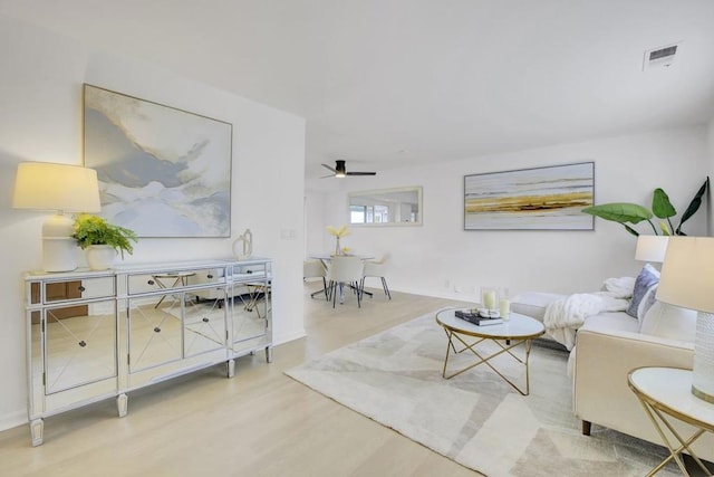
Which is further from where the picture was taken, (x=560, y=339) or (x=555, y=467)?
(x=560, y=339)

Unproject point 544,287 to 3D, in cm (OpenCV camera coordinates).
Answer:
(280, 73, 484)

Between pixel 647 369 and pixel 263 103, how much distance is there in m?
3.50

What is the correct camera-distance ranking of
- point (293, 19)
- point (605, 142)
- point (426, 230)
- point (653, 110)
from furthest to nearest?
point (426, 230) → point (605, 142) → point (653, 110) → point (293, 19)

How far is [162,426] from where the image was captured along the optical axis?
2002 millimetres

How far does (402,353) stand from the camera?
10.4 feet

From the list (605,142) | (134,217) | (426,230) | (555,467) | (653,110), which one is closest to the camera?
(555,467)

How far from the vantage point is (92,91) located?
2256 millimetres

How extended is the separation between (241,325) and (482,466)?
2044 millimetres

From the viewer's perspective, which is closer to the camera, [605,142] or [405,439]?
[405,439]

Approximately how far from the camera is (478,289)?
550 centimetres

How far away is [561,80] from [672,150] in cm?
249

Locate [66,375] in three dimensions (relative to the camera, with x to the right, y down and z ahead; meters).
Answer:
(-1.73, 0.82, 1.93)

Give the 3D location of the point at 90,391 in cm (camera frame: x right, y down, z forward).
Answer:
(-164, 94, 200)

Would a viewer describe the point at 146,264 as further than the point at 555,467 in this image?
Yes

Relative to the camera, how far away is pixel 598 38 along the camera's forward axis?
2094 mm

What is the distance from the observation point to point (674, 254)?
1.38 metres

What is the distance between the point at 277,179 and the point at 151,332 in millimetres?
1841

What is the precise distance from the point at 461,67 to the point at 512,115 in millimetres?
1361

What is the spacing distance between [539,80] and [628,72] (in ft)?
2.06

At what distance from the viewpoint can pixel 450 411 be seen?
2.15m

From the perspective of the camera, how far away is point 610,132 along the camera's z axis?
13.4 feet

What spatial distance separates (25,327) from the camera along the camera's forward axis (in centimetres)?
202
